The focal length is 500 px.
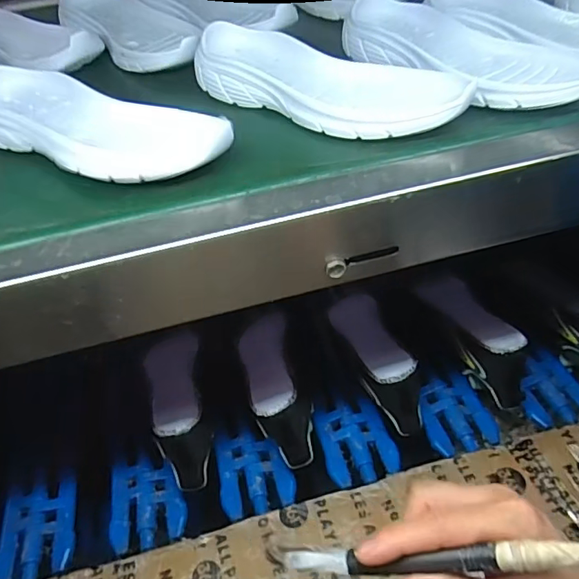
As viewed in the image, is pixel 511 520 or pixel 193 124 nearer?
pixel 511 520

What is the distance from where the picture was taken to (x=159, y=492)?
653mm

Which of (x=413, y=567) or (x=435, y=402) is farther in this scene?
(x=435, y=402)

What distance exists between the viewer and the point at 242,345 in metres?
0.745

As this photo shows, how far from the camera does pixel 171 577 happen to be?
1.793ft

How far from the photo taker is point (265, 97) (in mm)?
471

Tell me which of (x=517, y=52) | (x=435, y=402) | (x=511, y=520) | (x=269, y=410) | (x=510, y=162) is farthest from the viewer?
(x=435, y=402)

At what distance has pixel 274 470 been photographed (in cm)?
66.0

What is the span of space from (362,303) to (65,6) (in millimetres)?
578

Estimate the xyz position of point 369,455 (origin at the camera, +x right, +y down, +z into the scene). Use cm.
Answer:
(10.5, 21.7, 66.1)

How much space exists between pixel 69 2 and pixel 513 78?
560 millimetres

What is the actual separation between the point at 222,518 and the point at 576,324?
54.3 centimetres

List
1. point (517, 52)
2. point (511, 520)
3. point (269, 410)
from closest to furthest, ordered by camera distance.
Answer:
1. point (511, 520)
2. point (517, 52)
3. point (269, 410)

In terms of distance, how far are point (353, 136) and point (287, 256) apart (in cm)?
21.8

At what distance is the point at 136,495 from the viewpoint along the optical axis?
25.62 inches

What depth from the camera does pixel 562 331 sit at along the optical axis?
2.367 feet

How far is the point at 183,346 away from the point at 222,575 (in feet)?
0.952

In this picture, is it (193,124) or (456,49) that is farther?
(456,49)

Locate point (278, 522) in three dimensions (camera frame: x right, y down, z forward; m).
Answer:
(-0.012, 0.267, 0.577)

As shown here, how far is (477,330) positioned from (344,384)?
0.201 metres

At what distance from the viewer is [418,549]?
0.271 metres

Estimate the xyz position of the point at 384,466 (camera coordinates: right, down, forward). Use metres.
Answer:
(0.125, 0.232, 0.663)

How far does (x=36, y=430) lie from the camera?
813 mm
